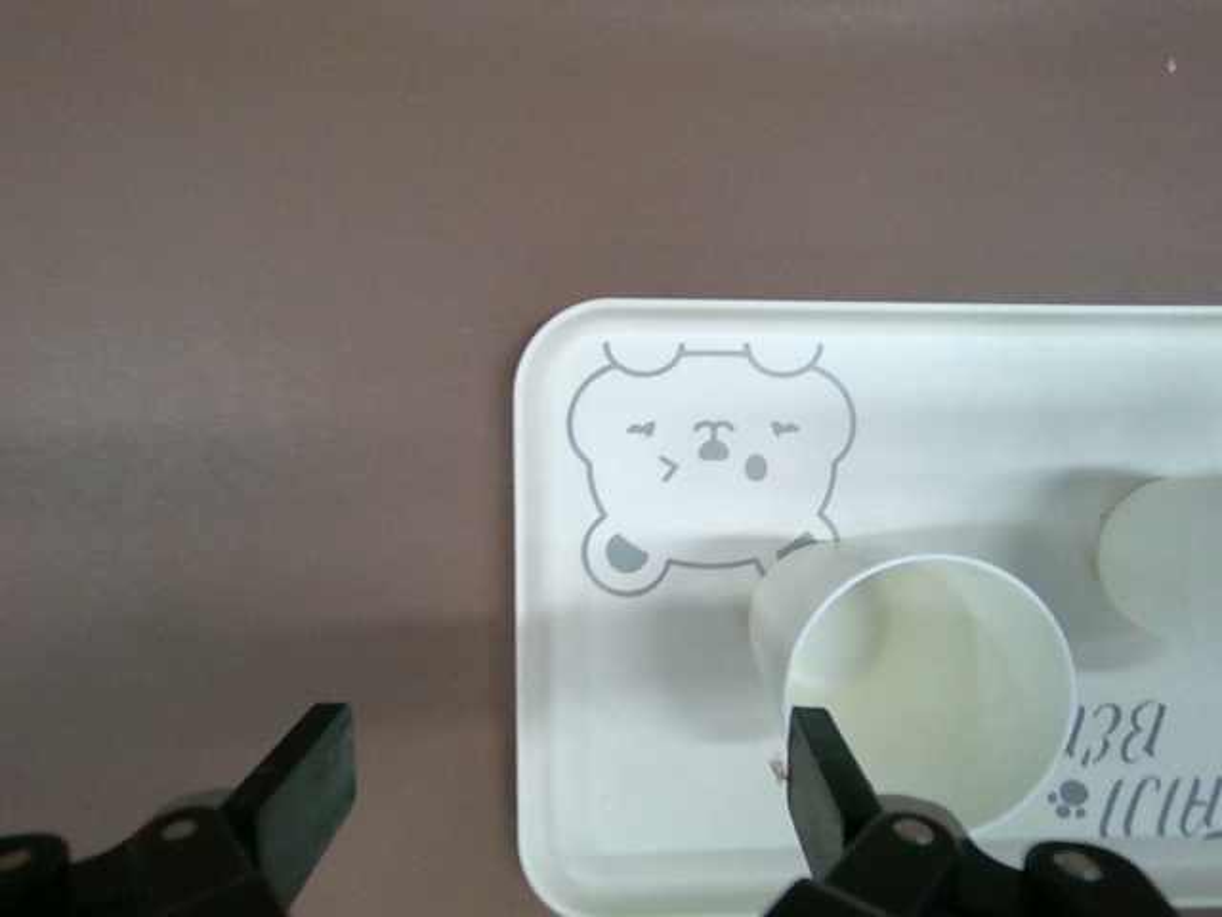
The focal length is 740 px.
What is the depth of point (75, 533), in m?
0.26
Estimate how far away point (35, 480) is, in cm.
25.5
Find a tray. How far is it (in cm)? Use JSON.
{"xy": [697, 440], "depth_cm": 26.5}
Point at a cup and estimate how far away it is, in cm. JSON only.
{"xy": [940, 663], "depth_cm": 24.5}
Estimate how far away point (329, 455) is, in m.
0.26
